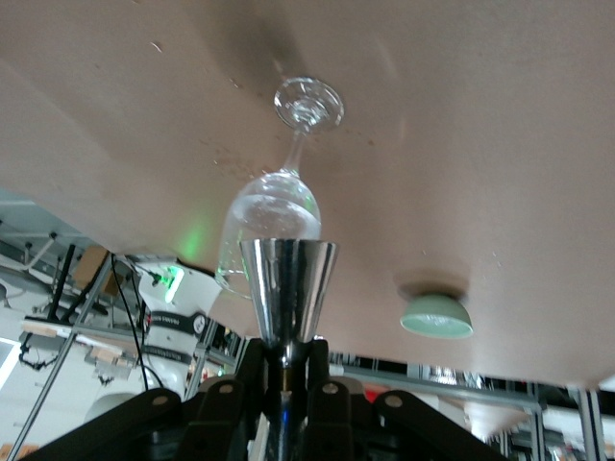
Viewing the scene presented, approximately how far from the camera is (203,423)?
3.74 inches

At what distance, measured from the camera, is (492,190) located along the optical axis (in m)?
0.425

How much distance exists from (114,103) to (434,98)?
34.7cm

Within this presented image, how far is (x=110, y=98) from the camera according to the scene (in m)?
0.415

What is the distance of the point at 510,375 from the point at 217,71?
1270mm

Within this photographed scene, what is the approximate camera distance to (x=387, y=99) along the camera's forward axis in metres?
0.342

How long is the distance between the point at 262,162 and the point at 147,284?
575mm

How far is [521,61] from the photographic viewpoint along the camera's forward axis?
0.936 feet

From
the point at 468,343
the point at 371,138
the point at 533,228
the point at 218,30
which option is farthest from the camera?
the point at 468,343

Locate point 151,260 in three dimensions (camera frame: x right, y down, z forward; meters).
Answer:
(-0.376, 0.062, 0.876)

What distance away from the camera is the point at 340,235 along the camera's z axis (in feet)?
1.953

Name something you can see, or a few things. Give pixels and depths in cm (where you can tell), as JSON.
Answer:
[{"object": "wine glass", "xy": [275, 207]}, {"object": "metal cup", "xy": [288, 287], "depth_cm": 13.7}]

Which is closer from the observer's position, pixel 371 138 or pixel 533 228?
pixel 371 138

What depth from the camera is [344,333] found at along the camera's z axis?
1144 millimetres

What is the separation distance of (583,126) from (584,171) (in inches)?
2.55

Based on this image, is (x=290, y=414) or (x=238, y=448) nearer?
(x=238, y=448)

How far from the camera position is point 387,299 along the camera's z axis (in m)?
0.802

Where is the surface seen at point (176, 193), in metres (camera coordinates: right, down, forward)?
(-0.209, -0.064, 0.580)
